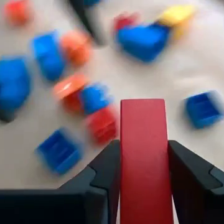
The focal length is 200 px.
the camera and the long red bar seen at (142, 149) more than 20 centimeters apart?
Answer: No.
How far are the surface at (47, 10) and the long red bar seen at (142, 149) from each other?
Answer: Approx. 35.3 centimeters.
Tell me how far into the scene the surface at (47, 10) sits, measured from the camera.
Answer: Approx. 36.1 centimeters.
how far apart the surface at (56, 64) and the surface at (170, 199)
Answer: Approx. 21.7 centimeters.
